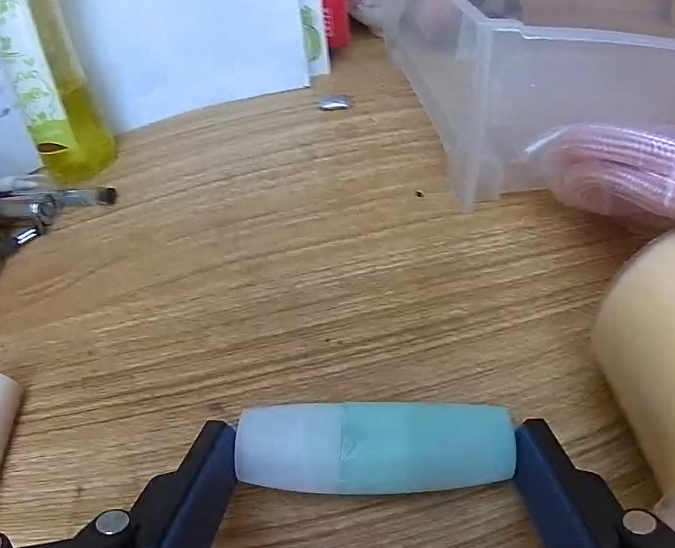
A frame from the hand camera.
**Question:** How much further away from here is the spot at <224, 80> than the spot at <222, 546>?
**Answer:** approx. 14.8 cm

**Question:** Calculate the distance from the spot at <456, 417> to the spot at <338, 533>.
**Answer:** approx. 4.3 cm

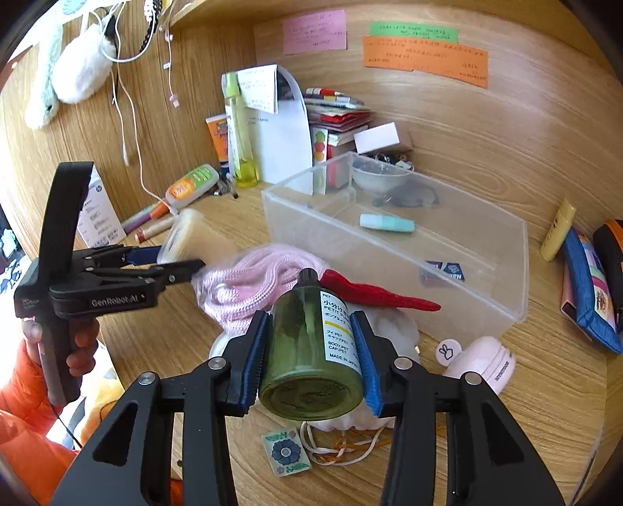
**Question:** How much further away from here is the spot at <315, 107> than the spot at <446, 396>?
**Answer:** approx. 24.4 cm

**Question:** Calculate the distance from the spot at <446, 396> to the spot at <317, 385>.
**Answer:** approx. 4.7 cm

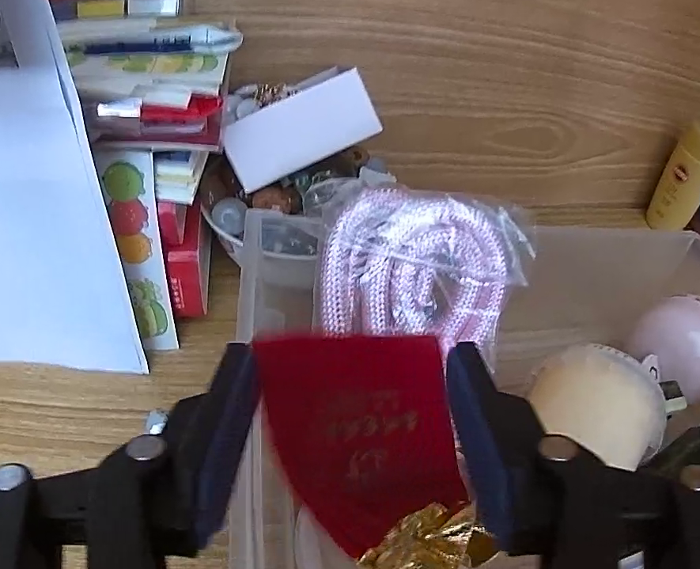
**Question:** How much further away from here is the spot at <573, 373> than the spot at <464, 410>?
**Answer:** approx. 6.9 cm

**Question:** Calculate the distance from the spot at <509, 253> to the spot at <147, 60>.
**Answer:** approx. 15.7 cm

